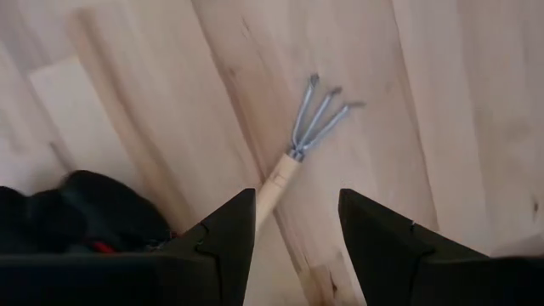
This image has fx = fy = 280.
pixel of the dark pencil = dark pencil not found
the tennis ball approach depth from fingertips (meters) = no tennis ball in this image
jaw tip to the mini rake distance (meters) = 0.115
